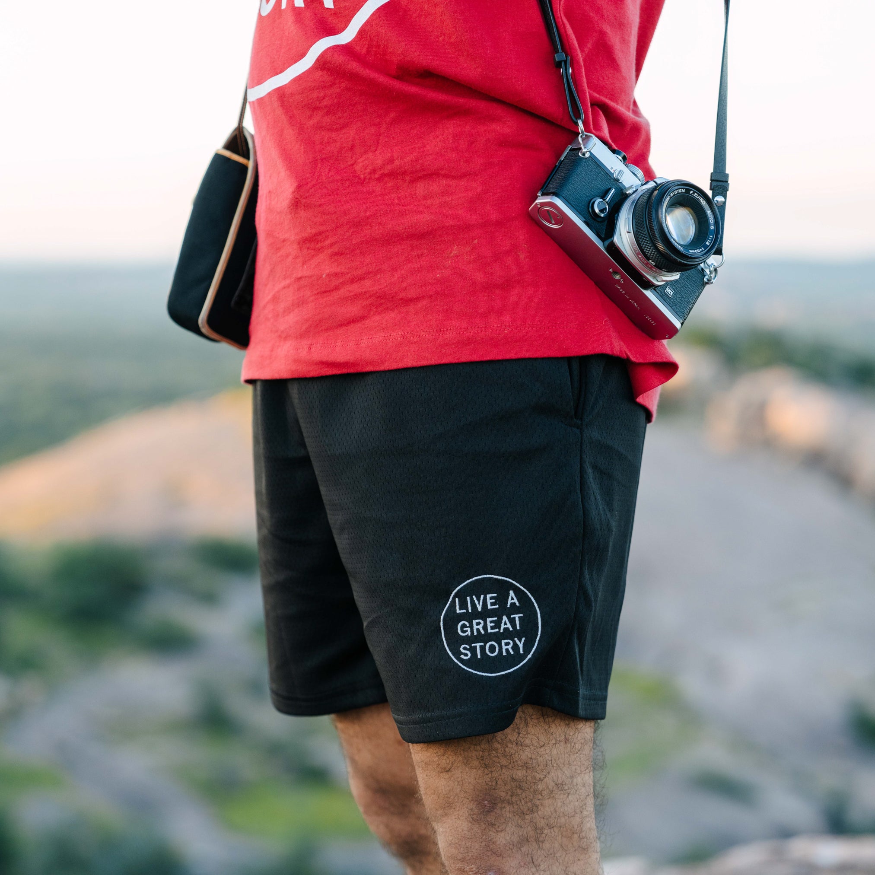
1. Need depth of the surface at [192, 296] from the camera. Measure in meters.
1.103 m
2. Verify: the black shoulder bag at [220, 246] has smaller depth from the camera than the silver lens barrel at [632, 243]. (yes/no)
No
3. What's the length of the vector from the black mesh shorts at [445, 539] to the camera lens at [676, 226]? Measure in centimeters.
26.8 cm
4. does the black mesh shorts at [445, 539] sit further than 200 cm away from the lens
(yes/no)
No
